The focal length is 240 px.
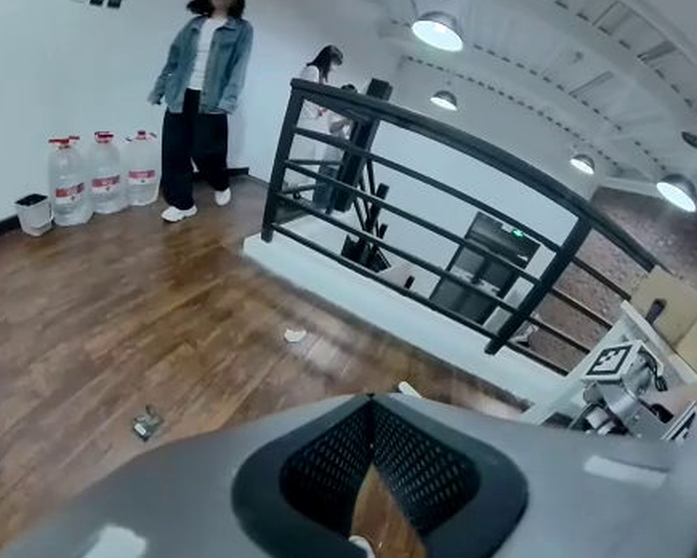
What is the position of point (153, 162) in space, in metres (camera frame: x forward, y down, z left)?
(1.427, -0.854, 1.456)

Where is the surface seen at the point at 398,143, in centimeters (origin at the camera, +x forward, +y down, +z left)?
(439.8, -272.1, -96.8)

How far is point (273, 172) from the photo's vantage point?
47.15 inches

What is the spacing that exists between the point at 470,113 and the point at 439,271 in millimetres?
5382

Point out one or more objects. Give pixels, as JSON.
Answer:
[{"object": "person", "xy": [201, 92]}]

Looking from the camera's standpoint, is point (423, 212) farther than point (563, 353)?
Yes

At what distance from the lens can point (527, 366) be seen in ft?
3.808

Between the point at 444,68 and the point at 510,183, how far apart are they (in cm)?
311.6

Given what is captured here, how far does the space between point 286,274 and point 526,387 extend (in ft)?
4.949

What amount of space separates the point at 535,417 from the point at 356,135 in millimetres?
2110

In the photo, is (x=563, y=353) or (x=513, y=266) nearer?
(x=513, y=266)

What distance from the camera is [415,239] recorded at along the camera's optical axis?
511.3cm

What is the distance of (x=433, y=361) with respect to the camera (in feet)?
3.804

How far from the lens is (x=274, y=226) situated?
1.347 meters

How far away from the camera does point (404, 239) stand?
5.166 meters

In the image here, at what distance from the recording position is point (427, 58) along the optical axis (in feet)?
13.650

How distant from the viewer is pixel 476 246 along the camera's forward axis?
991mm

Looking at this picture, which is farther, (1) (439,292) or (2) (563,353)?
(1) (439,292)
